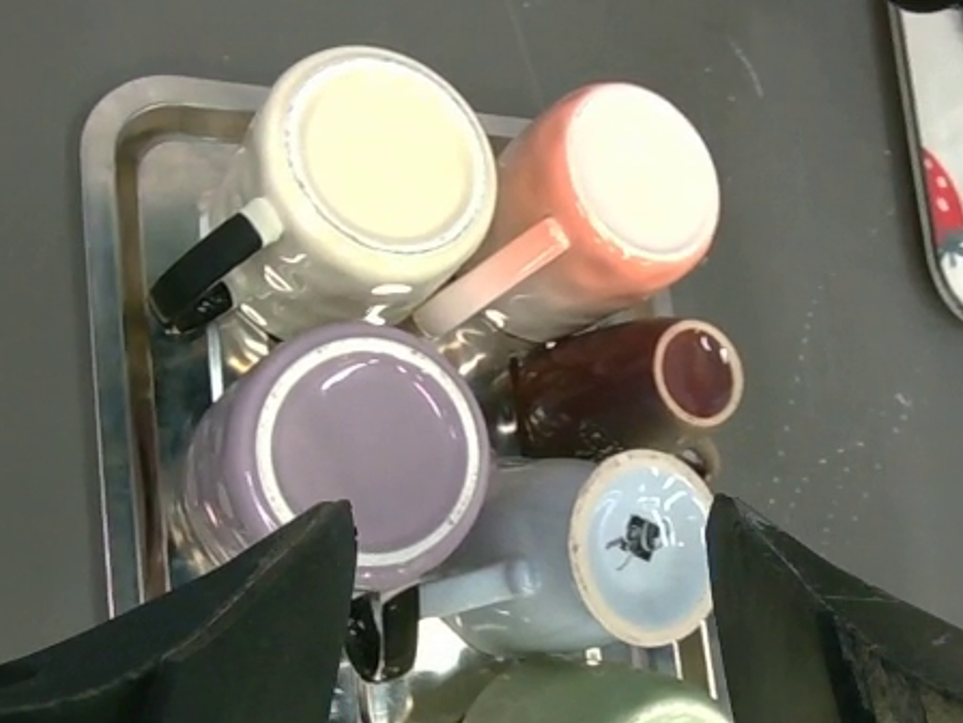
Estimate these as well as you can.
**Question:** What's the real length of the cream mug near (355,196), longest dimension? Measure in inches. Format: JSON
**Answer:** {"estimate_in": 4.5}

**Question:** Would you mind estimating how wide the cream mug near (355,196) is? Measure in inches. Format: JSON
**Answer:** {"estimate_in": 3.0}

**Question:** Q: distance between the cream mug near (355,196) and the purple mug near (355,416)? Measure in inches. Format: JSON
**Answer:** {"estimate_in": 2.8}

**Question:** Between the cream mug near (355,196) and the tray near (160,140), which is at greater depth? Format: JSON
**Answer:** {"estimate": "tray"}

